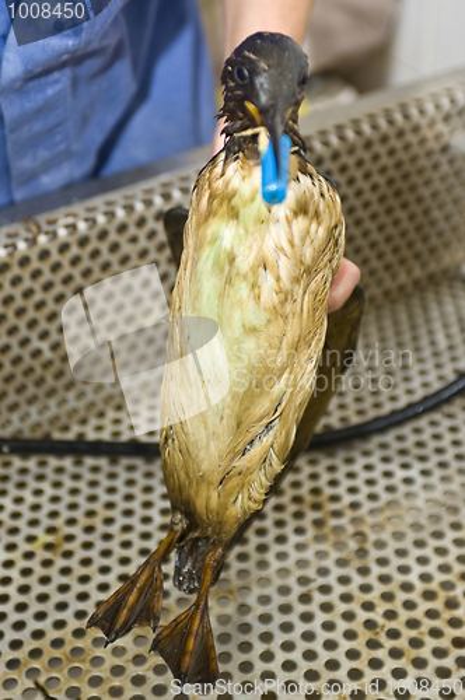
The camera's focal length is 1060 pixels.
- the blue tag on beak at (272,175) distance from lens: 61.3 centimeters
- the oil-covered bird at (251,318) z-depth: 67.1 centimeters
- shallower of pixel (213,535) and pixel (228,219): Pixel (228,219)
